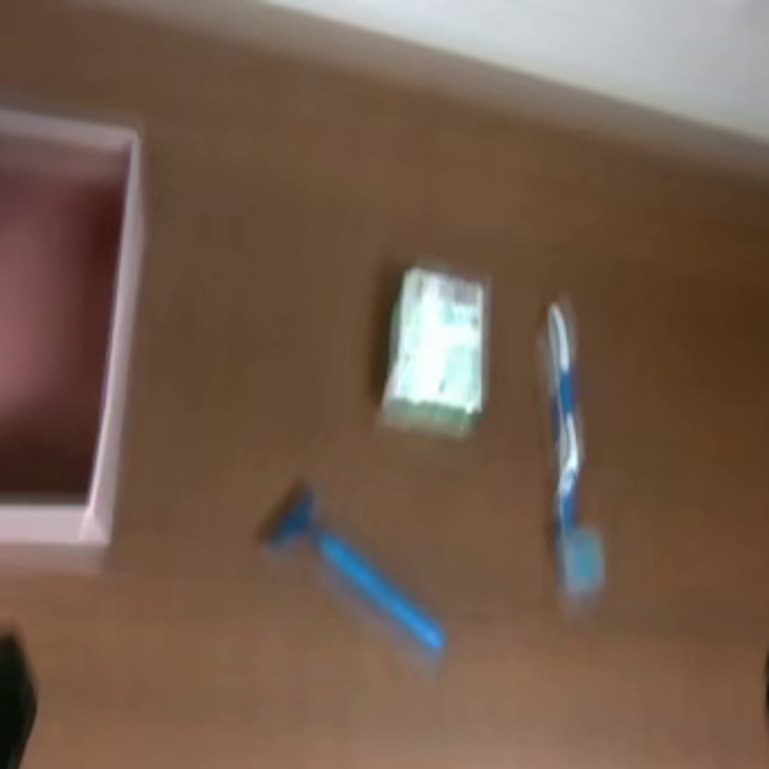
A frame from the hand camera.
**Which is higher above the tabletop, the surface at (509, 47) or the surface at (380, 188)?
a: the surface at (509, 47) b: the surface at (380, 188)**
a

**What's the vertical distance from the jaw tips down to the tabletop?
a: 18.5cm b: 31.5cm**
b

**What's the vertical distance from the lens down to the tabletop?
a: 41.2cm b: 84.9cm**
a

